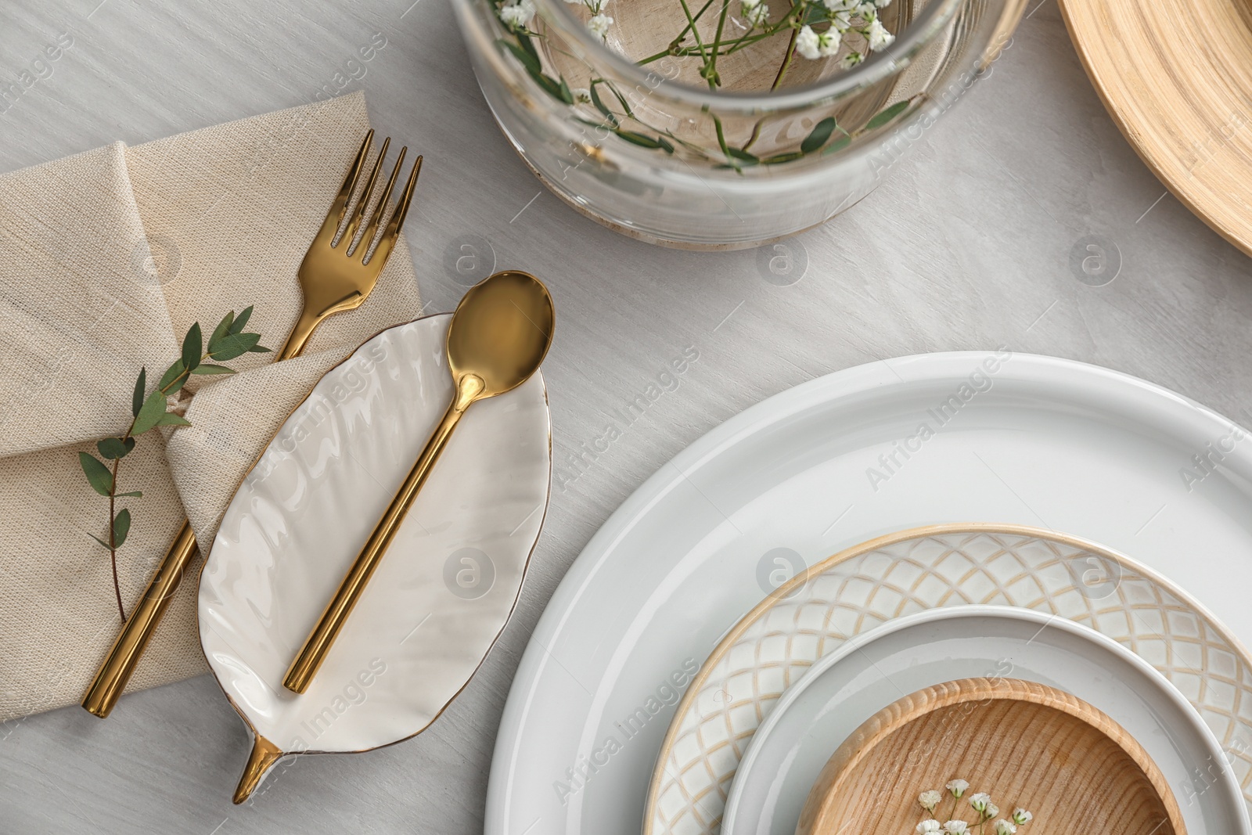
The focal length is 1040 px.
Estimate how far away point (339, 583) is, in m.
0.33
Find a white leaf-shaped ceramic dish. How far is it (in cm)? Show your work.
Position in the image: (417, 570)
Opposite edges: (241, 799), (447, 318)
Span in pixels = √((447 - 241)² + (799 - 318)²) = 523 px
Actual span ≈ 16.5 cm
Depth = focal length · actual span / span in pixels = 1040 · 16.5 / 523 = 32.8 cm
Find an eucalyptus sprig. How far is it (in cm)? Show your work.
Position in the image: (162, 415)
Opposite edges: (89, 534), (250, 306)
Span in pixels = √((250 - 89)² + (534 - 306)²) = 279 px
Actual span ≈ 8.5 cm
Depth = focal length · actual span / span in pixels = 1040 · 8.5 / 279 = 31.7 cm
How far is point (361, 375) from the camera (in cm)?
32.8
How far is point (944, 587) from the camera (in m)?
0.33
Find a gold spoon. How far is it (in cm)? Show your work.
Position in the image: (479, 372)
Opposite edges: (291, 688), (535, 278)
Span in pixels = √((535 - 291)² + (688 - 278)²) = 477 px
Actual span ≈ 15.1 cm
Depth = focal length · actual span / span in pixels = 1040 · 15.1 / 477 = 32.9 cm
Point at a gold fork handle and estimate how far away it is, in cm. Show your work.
Position in the image: (162, 586)
Opposite edges: (94, 714), (312, 315)
Span in pixels = √((312 - 94)² + (714 - 315)²) = 455 px
Actual span ≈ 14.3 cm
Depth = focal length · actual span / span in pixels = 1040 · 14.3 / 455 = 32.7 cm
